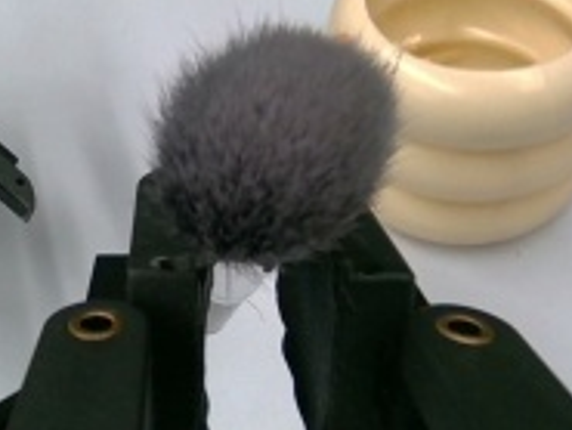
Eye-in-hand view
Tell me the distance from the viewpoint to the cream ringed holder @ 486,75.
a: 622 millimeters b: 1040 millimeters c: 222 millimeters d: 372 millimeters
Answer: c
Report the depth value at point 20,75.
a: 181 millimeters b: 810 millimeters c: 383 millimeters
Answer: c
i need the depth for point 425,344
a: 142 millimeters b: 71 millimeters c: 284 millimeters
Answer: b
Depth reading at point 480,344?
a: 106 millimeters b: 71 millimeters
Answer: b
